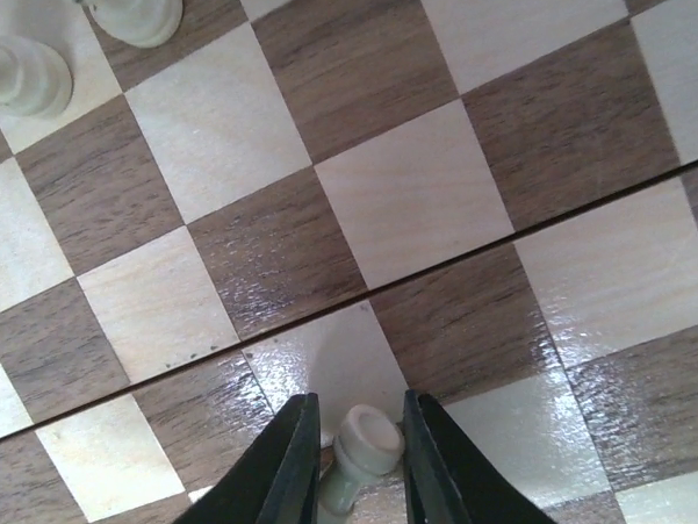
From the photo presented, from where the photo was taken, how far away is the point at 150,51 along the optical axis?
0.299 ft

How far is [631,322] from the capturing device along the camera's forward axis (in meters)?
0.086

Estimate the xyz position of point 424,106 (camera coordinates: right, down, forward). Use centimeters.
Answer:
(1.4, -2.9, 8.4)

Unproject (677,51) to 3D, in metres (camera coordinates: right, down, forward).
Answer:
(0.056, -0.036, 0.076)

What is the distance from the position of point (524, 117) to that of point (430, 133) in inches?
0.68

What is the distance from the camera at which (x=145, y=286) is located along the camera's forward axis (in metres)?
0.101

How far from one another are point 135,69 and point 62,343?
0.066 m

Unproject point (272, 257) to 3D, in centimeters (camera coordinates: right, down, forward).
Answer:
(-1.6, -0.1, 9.5)

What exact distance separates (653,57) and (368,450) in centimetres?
8.6

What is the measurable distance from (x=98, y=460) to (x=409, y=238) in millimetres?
95

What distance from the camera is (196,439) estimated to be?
10.7 centimetres

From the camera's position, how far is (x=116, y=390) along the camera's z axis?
0.354 feet

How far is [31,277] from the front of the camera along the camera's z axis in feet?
0.346

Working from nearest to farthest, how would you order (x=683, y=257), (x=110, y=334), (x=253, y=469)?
1. (x=253, y=469)
2. (x=683, y=257)
3. (x=110, y=334)

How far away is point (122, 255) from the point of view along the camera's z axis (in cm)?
10.1

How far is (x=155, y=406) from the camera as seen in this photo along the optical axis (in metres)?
0.107

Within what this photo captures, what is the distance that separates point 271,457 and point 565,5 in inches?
3.50

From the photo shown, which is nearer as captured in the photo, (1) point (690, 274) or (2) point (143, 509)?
(1) point (690, 274)

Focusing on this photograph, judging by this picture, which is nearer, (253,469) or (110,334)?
(253,469)

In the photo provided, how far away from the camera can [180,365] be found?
0.104 m

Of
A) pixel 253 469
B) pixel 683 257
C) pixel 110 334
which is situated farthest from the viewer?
pixel 110 334

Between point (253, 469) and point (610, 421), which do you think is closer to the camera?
point (253, 469)

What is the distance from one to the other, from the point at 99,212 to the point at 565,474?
11.5 cm
